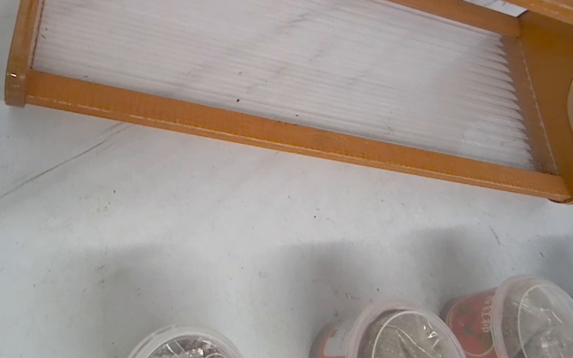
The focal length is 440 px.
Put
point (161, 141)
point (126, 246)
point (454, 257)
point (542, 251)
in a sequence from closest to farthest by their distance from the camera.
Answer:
point (126, 246) → point (161, 141) → point (454, 257) → point (542, 251)

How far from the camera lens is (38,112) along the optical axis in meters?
0.259

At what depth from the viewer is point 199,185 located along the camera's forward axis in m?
0.308

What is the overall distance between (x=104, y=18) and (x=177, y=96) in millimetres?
78

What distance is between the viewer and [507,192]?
0.480m

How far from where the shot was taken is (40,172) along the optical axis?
0.823ft

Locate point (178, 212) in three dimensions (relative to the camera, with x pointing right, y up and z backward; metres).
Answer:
(-0.073, -0.021, -0.293)

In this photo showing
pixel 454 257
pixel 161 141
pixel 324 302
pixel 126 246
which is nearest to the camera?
pixel 126 246

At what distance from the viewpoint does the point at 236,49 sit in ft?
1.181

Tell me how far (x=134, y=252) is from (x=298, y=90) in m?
0.188

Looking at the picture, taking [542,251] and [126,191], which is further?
[542,251]

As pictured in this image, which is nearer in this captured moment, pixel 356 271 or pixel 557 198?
pixel 356 271

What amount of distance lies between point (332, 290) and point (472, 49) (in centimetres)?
31.2

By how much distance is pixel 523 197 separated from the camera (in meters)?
0.490

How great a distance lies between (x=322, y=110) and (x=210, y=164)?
0.117m

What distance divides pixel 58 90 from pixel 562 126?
0.462m

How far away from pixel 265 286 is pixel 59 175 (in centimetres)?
15.4

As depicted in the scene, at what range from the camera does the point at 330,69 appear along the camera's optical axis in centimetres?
40.7

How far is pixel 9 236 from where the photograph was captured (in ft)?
0.761

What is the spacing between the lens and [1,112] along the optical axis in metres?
0.247

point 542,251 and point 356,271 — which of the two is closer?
point 356,271

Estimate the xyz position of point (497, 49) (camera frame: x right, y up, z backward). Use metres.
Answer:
(0.215, 0.134, -0.543)

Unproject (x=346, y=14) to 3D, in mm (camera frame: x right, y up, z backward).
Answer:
(52, 146, -439)
